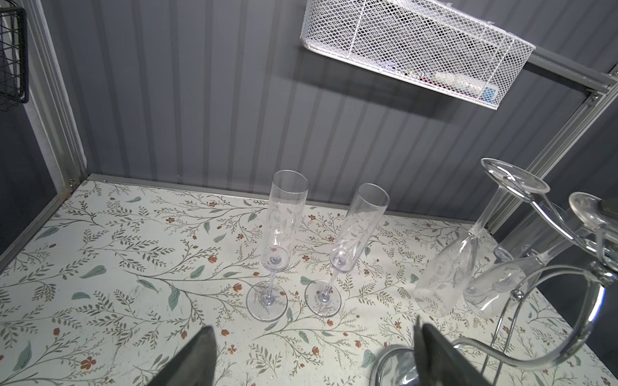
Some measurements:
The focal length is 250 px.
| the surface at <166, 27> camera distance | 17.7 inches. |
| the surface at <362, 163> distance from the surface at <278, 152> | 8.8 inches. |
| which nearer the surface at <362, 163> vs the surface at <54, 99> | The surface at <54, 99>. |
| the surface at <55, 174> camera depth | 21.0 inches. |
